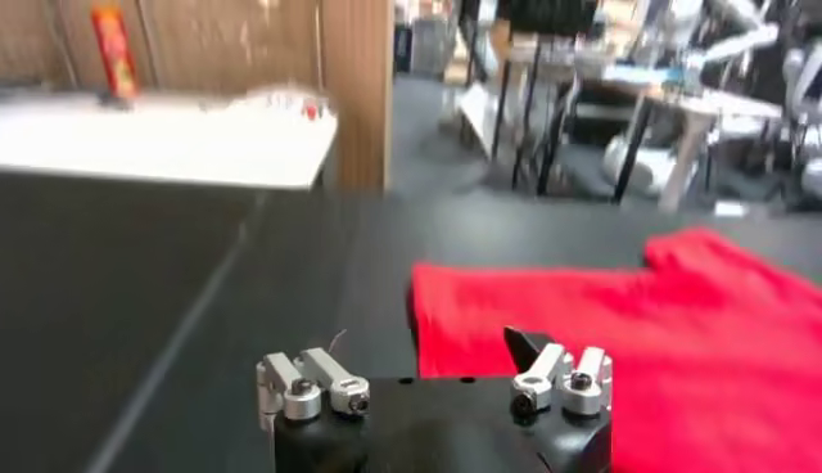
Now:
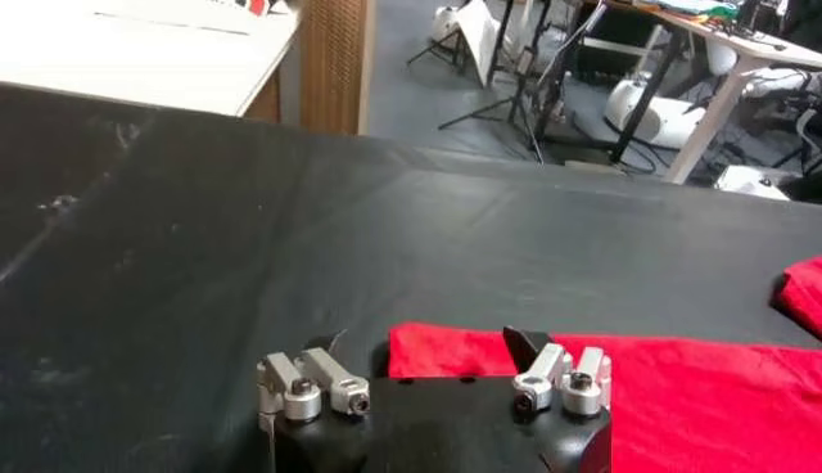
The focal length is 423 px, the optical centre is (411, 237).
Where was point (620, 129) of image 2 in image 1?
[616, 182]
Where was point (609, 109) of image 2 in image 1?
[606, 166]
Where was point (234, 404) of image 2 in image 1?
[342, 303]
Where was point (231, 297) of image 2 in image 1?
[332, 267]
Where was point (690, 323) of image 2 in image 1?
[583, 273]
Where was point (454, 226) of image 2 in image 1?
[446, 234]
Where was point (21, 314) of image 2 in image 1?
[241, 275]
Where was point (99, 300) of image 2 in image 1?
[272, 269]
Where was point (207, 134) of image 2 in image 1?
[300, 197]
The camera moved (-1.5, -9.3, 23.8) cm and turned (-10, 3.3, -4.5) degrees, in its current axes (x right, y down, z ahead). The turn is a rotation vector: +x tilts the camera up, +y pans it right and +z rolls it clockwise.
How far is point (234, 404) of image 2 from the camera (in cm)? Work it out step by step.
In image 1: (342, 303)
Lens distortion: small
Without the rotation = (342, 303) rotated by (10, -3.3, 4.5) degrees = (315, 222)
Parallax in y = 222 - 404 = -182 px
Pixels from centre = 222 - 237 = -15 px
Depth = (focal length × move down - pixels from centre × move ahead) / parallax = (423 × (-9.3) - (-15) × 23.8) / (-182) = (-3933.9 - (-357)) / (-182) = -3576.9 / (-182) = 19.7 cm
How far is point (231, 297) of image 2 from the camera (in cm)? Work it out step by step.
In image 1: (332, 267)
Lens distortion: small
Without the rotation = (332, 267) rotated by (10, -3.3, 4.5) degrees = (307, 186)
Parallax in y = 186 - 297 = -111 px
Pixels from centre = 186 - 237 = -51 px
Depth = (focal length × move down - pixels from centre × move ahead) / parallax = (423 × (-9.3) - (-51) × 23.8) / (-111) = (-3933.9 - (-1213.8)) / (-111) = -2720.1 / (-111) = 24.5 cm
